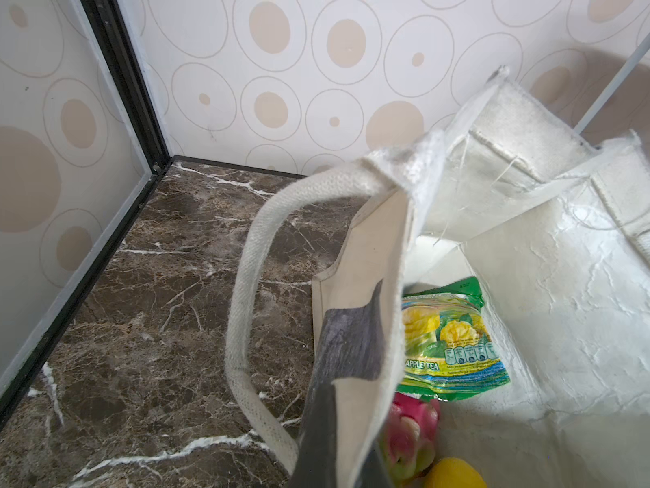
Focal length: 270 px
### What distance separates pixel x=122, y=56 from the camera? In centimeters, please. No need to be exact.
40

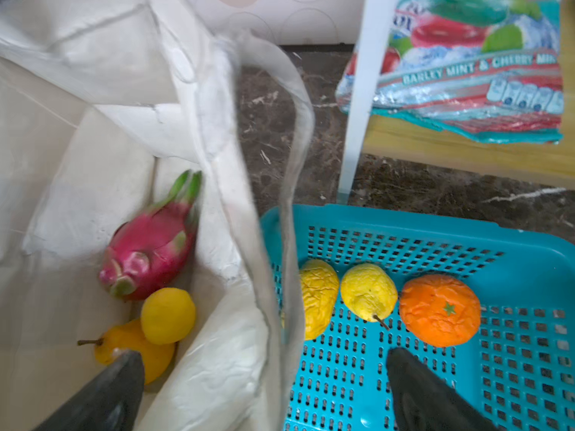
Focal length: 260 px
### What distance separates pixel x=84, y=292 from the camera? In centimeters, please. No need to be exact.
28

